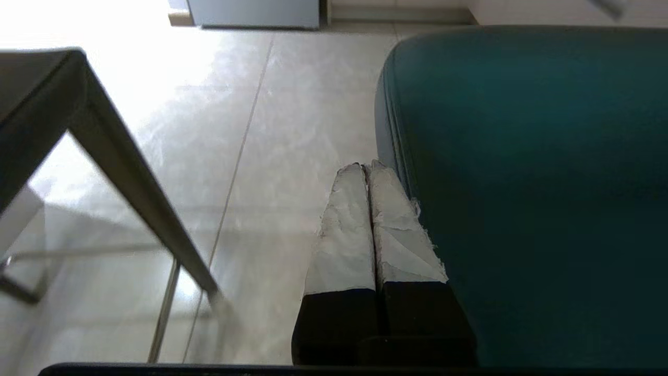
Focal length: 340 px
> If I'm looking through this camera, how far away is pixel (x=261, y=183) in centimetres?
102.2 centimetres
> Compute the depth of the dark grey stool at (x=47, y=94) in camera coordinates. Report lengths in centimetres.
30.5 centimetres
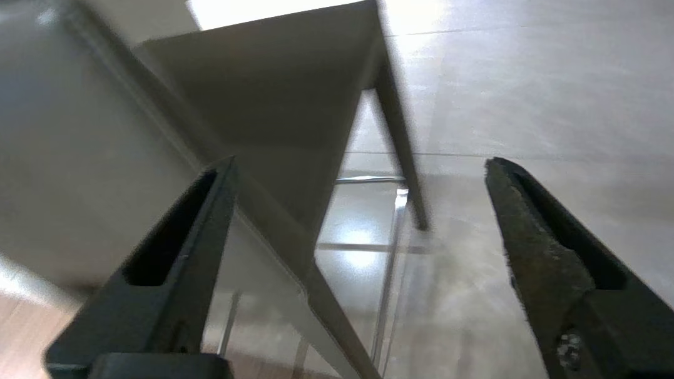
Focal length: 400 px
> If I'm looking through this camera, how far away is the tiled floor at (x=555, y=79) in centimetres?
117.7 centimetres
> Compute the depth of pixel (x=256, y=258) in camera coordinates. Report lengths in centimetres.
29.4 centimetres
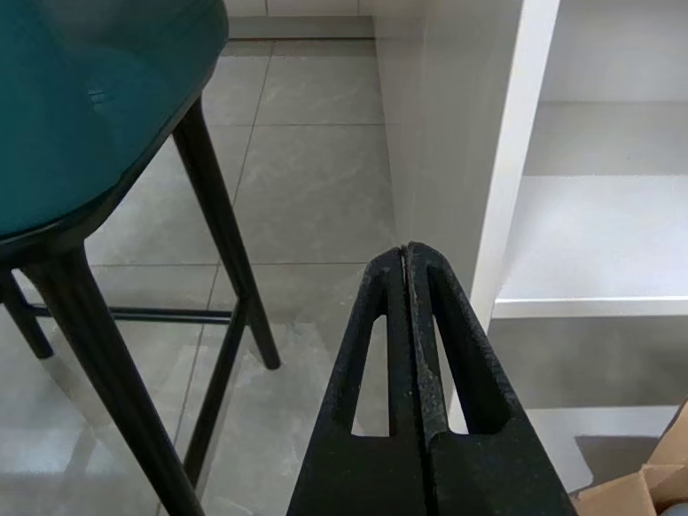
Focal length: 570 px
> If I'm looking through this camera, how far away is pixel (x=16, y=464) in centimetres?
85.5 centimetres
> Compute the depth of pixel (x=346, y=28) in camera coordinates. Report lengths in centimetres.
207.1 centimetres
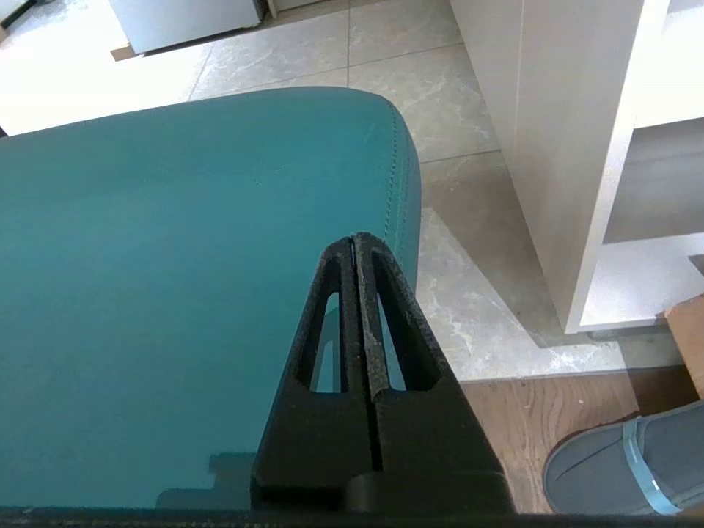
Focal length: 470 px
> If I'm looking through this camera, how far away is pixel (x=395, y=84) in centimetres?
150.4 centimetres
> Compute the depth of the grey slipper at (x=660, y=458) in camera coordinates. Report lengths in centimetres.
57.2 centimetres
